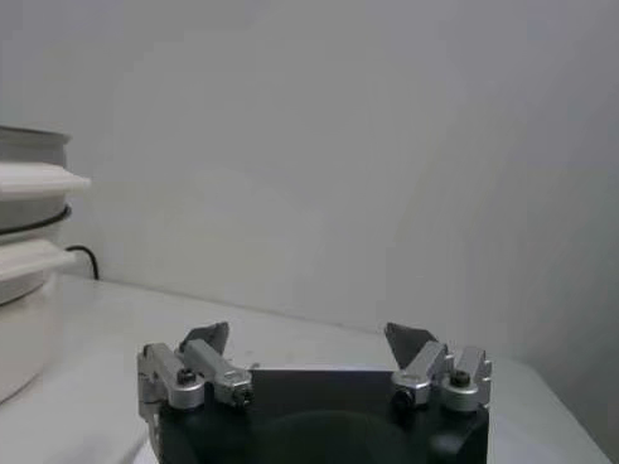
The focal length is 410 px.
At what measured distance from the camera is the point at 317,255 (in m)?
0.57

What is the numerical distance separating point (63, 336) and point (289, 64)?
16.87 inches

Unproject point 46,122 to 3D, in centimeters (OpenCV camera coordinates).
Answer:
(-40.4, -16.7, 60.9)

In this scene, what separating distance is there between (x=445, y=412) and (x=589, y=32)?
20.33 inches

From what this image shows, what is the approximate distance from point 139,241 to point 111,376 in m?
0.26

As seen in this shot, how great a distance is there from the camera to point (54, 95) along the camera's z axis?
60.0cm

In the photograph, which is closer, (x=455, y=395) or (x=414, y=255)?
(x=455, y=395)

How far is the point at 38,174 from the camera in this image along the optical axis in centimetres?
27.7

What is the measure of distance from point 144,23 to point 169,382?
0.57 meters

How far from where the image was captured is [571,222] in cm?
51.8

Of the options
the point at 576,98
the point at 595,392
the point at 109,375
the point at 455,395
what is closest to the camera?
the point at 455,395

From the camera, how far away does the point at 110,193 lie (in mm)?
609

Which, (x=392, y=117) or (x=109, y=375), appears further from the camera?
(x=392, y=117)

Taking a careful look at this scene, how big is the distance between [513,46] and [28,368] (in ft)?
1.99

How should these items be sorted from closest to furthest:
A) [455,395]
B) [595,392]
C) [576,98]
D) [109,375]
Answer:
[455,395]
[109,375]
[576,98]
[595,392]

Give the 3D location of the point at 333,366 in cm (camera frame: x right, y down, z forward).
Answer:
(2.7, 15.4, 47.6)

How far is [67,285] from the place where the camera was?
0.59 meters

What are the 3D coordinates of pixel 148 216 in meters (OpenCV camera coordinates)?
(-0.242, -0.024, 0.606)

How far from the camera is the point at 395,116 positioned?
20.81 inches

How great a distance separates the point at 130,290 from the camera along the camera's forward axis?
0.61m

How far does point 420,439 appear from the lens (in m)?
0.13

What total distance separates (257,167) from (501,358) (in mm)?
417

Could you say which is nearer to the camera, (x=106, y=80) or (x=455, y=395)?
(x=455, y=395)
